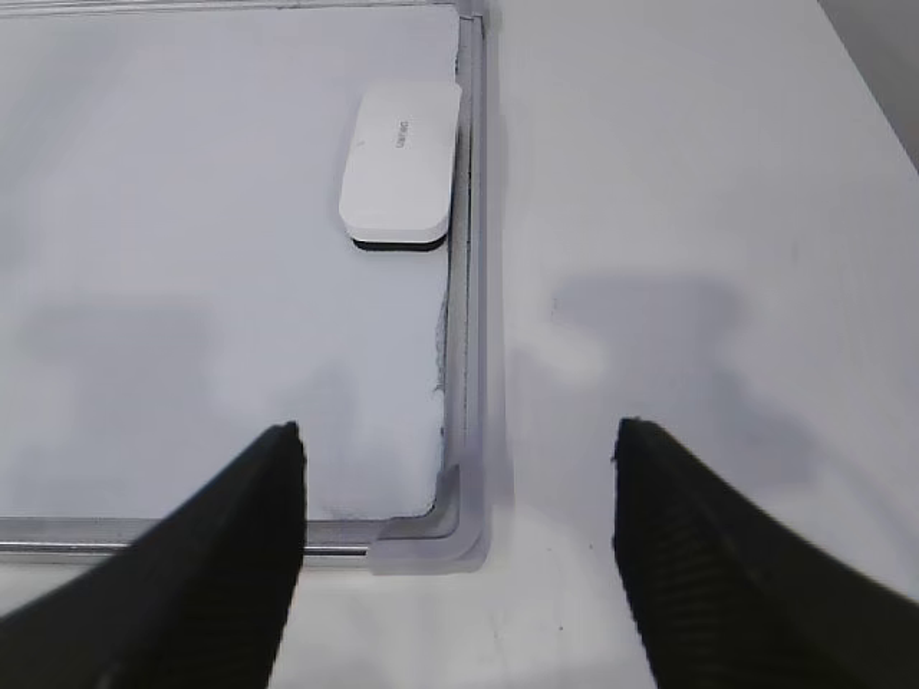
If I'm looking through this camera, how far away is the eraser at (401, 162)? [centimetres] about 40 centimetres
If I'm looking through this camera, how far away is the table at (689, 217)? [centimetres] about 42 centimetres
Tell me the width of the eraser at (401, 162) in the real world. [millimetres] about 63 millimetres
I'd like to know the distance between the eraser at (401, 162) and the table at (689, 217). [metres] about 0.17 metres
